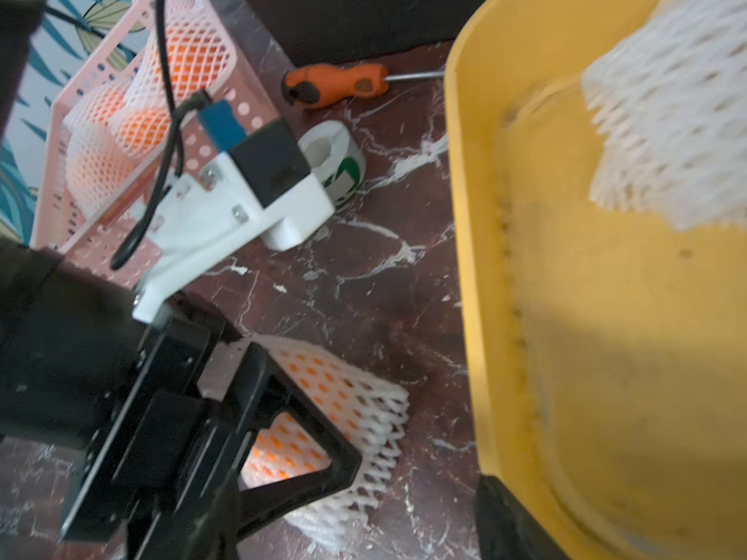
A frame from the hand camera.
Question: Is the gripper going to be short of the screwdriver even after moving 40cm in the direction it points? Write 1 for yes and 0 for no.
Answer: 0

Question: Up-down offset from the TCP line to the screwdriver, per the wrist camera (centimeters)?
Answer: 10.0 up

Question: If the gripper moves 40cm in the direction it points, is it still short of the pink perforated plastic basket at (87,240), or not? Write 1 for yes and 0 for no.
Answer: 0

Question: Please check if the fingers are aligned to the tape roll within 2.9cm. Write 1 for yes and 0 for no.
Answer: 0

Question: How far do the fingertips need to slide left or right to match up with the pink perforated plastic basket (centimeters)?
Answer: 22.2 left

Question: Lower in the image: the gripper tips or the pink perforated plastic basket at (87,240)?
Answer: the gripper tips

